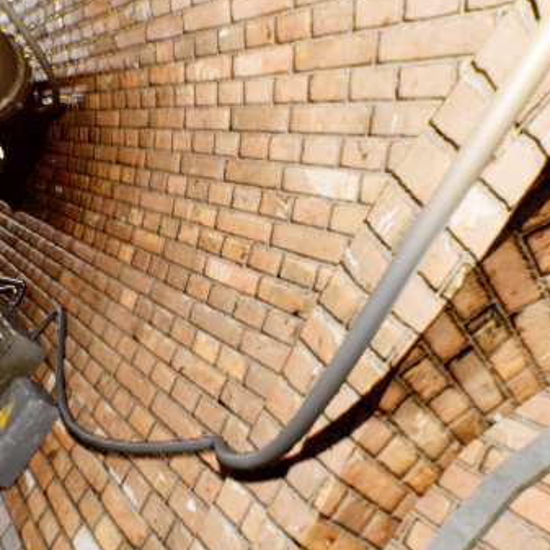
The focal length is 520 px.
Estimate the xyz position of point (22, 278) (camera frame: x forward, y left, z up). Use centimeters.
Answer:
(324, 169, -2)

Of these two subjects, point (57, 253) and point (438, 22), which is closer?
point (438, 22)

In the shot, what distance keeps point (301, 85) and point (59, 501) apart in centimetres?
182

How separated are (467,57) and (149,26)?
1483mm

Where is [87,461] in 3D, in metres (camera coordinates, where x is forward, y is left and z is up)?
(2.05, 0.77, -0.75)

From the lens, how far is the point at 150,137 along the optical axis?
2335 millimetres

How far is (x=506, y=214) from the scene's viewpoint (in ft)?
3.57

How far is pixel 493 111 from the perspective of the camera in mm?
789

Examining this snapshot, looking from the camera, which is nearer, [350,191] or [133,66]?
[350,191]

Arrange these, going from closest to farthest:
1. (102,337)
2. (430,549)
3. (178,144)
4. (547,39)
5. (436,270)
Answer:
(547,39) < (436,270) < (430,549) < (178,144) < (102,337)

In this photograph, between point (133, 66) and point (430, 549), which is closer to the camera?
point (430, 549)

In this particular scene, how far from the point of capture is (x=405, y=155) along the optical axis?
1.31 meters

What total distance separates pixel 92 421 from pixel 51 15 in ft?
7.90

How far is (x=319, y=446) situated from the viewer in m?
1.31

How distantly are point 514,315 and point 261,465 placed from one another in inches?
26.8

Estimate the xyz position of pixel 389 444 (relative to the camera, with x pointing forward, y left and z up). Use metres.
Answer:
(1.33, -0.26, -0.40)

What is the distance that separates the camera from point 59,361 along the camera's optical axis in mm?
2392

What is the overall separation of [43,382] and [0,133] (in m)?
1.33

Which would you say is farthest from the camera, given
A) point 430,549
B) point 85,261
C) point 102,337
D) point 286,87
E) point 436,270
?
point 85,261

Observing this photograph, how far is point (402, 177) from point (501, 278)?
322 mm

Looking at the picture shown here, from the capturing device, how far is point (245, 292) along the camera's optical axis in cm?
182

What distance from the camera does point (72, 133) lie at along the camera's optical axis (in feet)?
9.95

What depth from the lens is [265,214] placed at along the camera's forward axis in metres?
1.79
